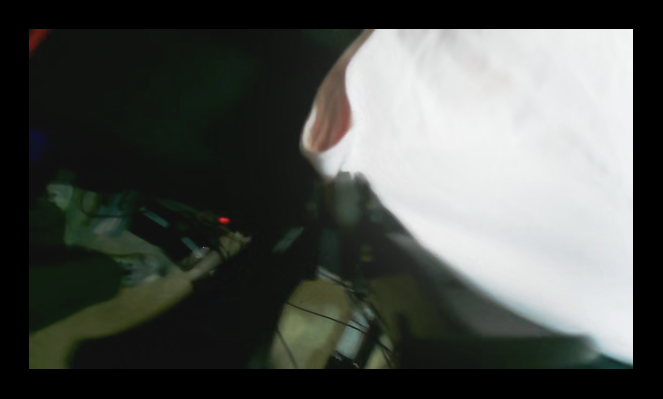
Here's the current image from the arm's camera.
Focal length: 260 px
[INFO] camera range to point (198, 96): 0.132 meters
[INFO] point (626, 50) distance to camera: 0.154 meters
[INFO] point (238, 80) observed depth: 0.134 meters
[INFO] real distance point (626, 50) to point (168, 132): 0.274 meters
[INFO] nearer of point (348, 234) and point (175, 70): Point (348, 234)
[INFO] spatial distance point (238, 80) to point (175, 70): 0.032 meters
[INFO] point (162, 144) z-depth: 0.131 meters
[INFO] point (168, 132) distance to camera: 0.131 meters
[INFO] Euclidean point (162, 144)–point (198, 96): 0.031 meters
